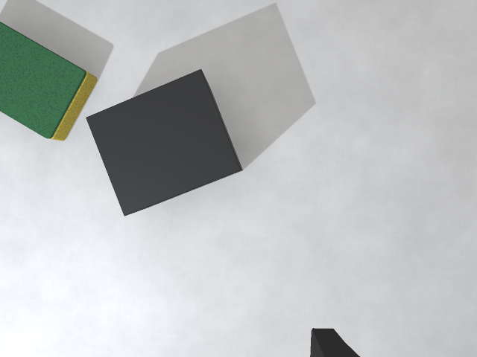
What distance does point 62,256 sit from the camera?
0.394 meters

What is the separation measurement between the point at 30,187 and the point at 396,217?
356 millimetres

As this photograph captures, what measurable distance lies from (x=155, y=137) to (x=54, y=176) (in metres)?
0.145

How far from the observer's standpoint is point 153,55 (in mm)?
388

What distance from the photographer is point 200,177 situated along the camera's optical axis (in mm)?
315

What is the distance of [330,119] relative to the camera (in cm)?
38.4

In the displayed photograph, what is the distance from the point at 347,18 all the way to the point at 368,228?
0.198 metres

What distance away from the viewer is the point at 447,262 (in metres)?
0.384

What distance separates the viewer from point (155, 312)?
0.393m

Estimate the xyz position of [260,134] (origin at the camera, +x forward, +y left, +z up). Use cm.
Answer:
(38.6, -2.1, 4.2)

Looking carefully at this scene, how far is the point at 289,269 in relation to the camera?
0.388 meters

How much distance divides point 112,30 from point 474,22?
33.7cm

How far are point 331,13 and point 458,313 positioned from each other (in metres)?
0.302

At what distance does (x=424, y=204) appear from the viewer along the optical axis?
384 mm

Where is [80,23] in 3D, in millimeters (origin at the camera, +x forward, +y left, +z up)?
(389, 156, 154)

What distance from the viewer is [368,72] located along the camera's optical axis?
0.383 meters

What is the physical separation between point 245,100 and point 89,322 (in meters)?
0.268

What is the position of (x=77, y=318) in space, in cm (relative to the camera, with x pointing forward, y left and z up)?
(39.5, 16.1, -14.1)
